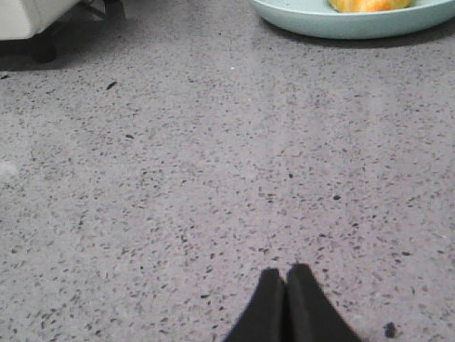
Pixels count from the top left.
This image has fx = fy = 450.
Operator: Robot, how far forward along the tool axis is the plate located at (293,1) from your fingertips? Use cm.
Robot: 35.8
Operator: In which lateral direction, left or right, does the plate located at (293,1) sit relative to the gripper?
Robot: right
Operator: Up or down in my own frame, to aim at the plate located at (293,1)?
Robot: up
